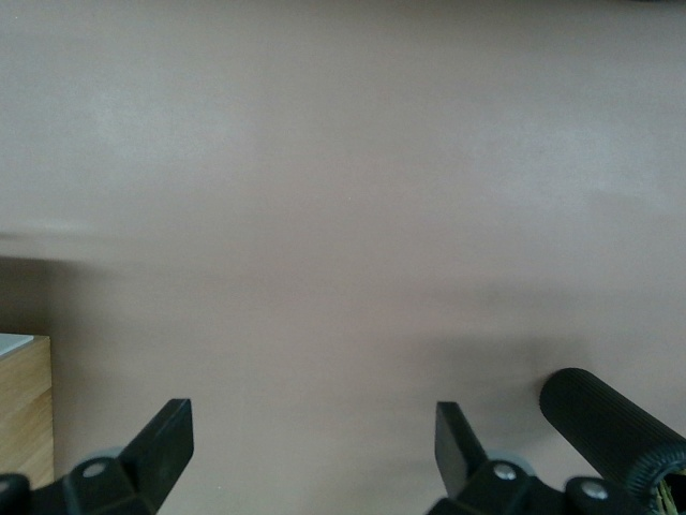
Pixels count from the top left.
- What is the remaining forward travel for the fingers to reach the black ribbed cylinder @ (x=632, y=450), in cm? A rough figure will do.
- Looks like 26 cm.
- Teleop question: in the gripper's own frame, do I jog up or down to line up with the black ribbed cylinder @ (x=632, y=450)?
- Go down.
